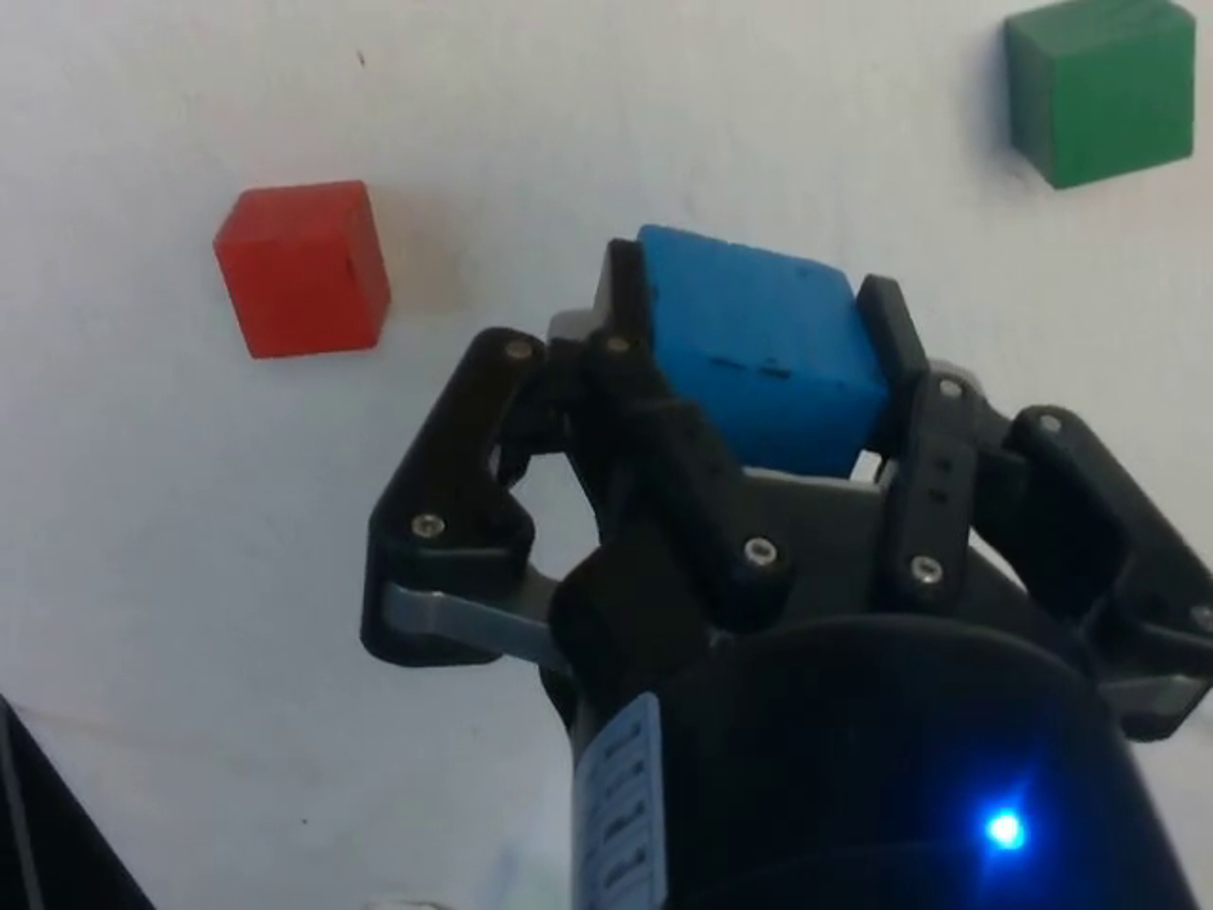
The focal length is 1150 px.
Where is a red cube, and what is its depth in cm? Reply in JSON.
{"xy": [296, 247], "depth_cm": 42.2}
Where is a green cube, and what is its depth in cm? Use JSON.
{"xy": [1102, 71], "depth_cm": 39.4}
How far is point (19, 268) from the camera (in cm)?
48.0
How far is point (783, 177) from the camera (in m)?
0.463
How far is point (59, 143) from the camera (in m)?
0.450
